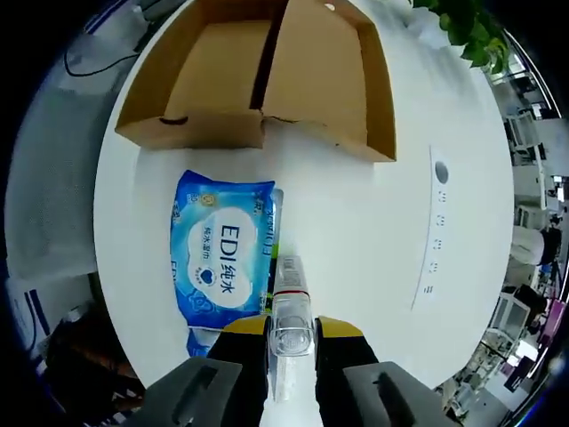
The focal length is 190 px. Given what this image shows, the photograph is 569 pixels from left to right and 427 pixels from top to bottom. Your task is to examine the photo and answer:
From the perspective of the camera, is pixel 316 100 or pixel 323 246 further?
pixel 323 246

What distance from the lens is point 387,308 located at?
25.8 centimetres

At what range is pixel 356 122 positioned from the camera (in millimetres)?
194

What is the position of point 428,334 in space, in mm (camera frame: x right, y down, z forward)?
(307, 240, 291)

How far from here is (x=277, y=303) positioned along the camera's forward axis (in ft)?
0.410

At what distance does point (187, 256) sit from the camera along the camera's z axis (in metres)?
0.179

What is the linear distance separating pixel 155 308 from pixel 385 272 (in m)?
0.351

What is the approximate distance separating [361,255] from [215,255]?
0.182 meters

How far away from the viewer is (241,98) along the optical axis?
19.3 centimetres

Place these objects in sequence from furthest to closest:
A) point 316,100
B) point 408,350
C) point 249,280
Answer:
point 408,350
point 249,280
point 316,100

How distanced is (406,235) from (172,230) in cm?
31.4

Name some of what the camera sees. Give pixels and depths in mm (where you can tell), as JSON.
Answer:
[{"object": "small clear bottle", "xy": [288, 313]}, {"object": "white table", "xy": [373, 231], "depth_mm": 239}, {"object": "round port", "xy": [434, 222], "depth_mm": 254}]

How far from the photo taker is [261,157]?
21.0cm

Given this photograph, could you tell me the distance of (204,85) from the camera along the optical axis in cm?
18.2

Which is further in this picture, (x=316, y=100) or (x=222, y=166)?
(x=222, y=166)

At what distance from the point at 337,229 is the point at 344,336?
165 millimetres

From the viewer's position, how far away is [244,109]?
0.387 ft

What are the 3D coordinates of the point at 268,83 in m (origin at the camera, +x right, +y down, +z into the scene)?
(-0.020, -0.117, 0.117)
